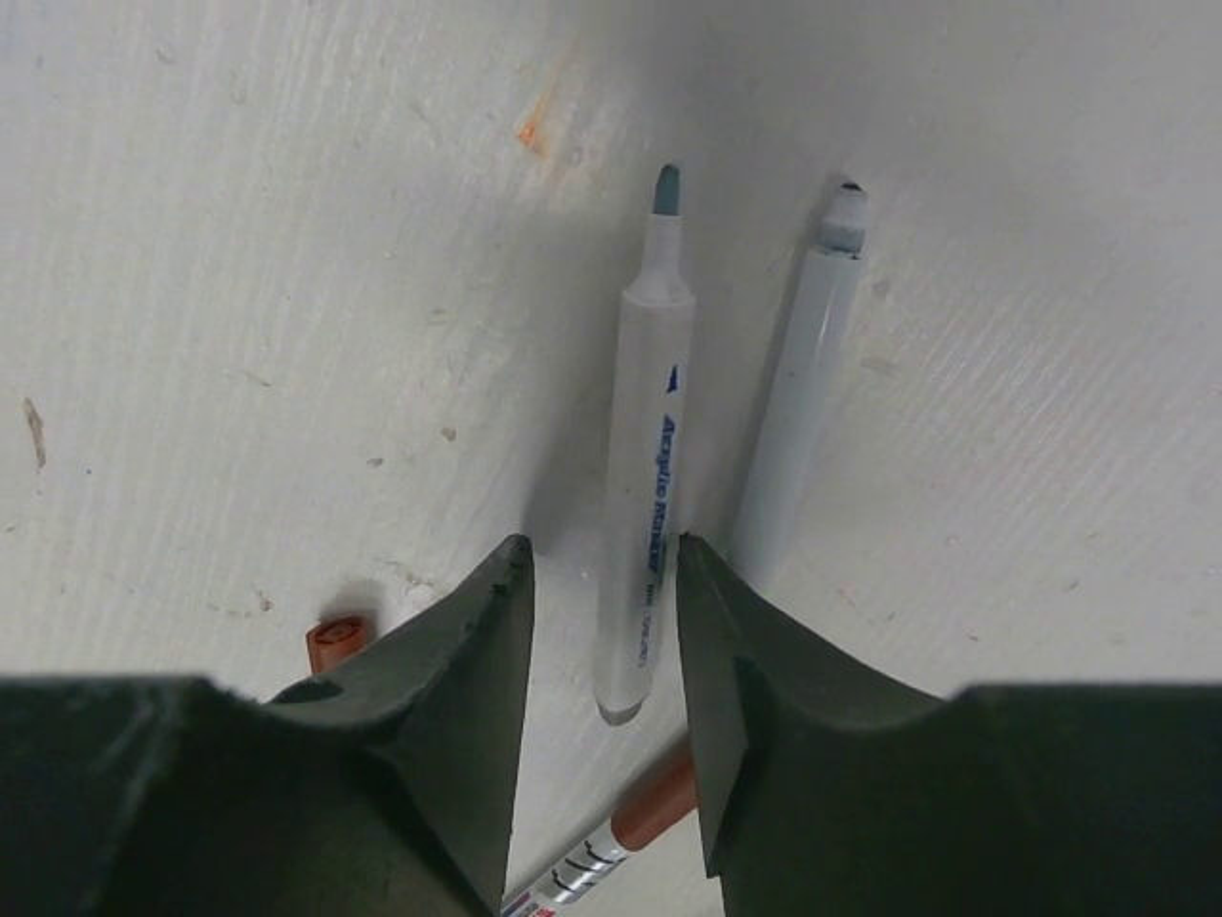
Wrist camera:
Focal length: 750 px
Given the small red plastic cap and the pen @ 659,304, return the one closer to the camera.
the pen

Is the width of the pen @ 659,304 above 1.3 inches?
no

